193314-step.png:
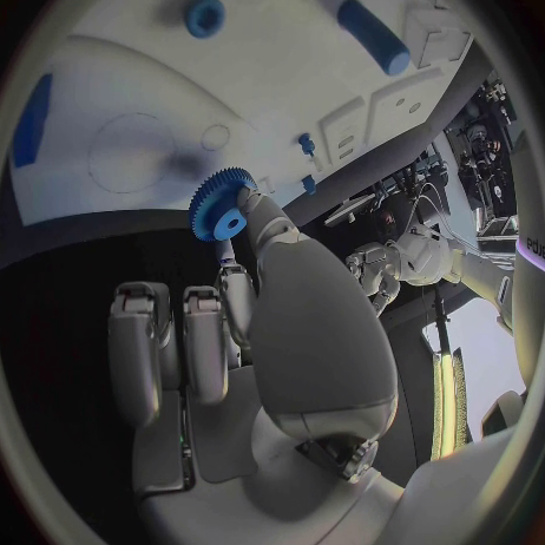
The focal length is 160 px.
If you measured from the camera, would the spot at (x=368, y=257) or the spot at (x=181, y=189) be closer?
The spot at (x=181, y=189).

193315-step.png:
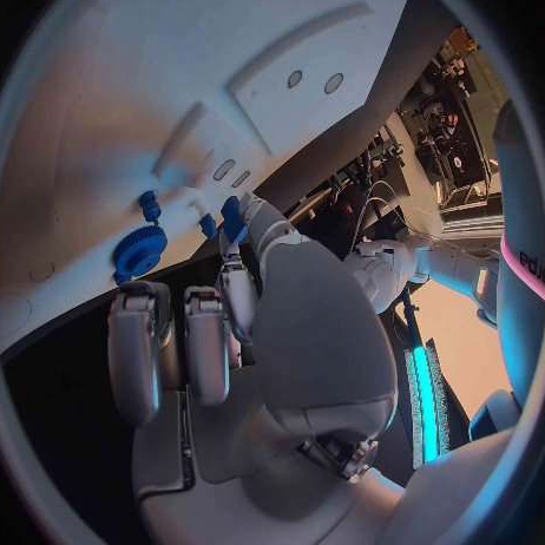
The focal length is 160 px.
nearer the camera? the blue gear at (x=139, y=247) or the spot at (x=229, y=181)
The blue gear at (x=139, y=247).

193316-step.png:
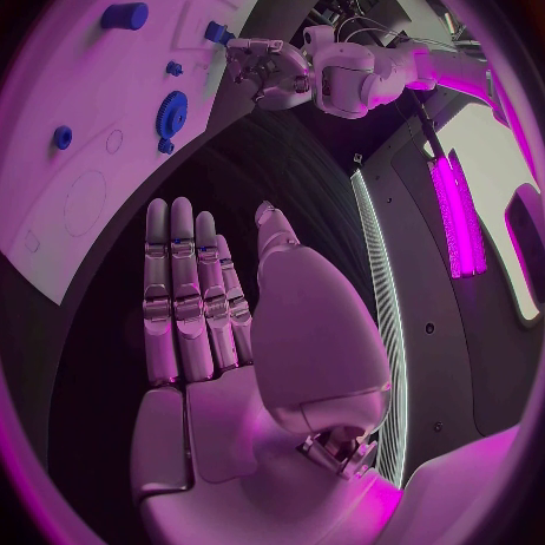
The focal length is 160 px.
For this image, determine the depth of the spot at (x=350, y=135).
2185 mm.

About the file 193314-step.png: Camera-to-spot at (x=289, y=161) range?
189 mm.

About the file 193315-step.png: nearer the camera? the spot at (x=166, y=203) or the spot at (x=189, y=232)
The spot at (x=166, y=203).

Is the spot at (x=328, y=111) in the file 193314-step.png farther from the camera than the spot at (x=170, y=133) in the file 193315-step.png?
Yes.

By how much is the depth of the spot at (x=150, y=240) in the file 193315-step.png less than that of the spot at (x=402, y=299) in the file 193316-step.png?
1137 mm.

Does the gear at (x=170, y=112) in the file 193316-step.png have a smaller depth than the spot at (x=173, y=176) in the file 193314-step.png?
No.

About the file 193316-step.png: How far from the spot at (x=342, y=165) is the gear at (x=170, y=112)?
3241 mm.

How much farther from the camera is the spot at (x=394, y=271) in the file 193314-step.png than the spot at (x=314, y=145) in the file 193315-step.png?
54 mm.

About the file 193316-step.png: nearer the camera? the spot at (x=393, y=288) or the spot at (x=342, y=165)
The spot at (x=393, y=288).

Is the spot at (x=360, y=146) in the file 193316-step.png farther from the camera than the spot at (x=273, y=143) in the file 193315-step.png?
Yes.

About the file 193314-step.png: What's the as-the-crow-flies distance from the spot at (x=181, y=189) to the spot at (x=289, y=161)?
135 mm.

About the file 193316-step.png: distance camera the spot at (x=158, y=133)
163 mm.

